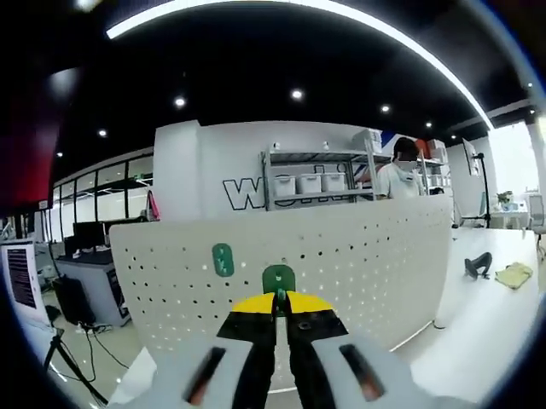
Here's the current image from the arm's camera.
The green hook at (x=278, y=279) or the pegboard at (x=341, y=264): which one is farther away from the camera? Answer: The farther one is the pegboard.
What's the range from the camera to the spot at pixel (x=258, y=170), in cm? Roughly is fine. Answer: About 268 centimeters from the camera.
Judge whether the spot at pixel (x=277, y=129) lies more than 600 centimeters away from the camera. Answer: no
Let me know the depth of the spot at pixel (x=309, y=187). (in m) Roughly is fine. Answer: 2.19 meters or so.
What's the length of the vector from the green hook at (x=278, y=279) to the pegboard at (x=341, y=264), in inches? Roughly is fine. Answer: I get 6 inches.
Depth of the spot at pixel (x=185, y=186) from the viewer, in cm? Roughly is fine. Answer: Estimated at 225 centimeters.
